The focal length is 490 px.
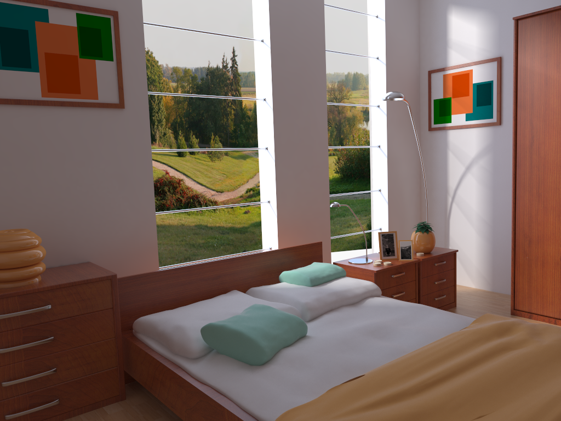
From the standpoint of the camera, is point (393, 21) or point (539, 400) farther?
point (393, 21)

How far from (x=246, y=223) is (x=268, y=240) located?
2122mm

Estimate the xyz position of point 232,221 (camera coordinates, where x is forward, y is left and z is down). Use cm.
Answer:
(552, 54, 12)

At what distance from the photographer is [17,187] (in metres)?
2.38

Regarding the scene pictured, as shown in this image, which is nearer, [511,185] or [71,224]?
[71,224]

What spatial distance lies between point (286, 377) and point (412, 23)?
136 inches

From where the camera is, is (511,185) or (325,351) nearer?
(325,351)

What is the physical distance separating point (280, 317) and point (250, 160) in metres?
3.53

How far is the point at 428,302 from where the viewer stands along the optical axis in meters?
3.37

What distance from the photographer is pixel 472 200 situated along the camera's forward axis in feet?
13.2

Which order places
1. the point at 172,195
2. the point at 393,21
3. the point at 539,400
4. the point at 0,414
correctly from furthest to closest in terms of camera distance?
the point at 172,195 → the point at 393,21 → the point at 0,414 → the point at 539,400

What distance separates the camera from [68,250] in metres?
2.54

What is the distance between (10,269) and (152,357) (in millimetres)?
718

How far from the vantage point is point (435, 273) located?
134 inches

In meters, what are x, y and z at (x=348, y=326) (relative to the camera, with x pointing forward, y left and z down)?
(2.37, -0.33, 0.57)

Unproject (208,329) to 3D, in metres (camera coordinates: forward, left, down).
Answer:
(2.05, 0.30, 0.50)

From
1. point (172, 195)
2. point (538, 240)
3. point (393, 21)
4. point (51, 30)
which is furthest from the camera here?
point (172, 195)

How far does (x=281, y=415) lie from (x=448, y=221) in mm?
3101

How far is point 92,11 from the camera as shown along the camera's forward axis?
254 cm

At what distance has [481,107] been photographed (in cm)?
387

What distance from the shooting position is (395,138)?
4135 mm

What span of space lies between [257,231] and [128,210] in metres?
3.00

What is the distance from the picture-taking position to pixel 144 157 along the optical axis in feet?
9.09
